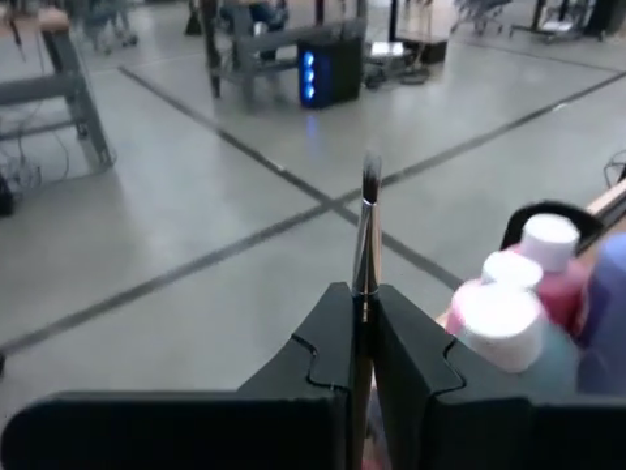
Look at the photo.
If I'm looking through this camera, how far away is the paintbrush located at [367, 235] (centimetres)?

10.0cm or so.

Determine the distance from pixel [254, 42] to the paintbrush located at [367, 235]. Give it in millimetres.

I get 3389mm.

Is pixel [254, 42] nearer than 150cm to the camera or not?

No

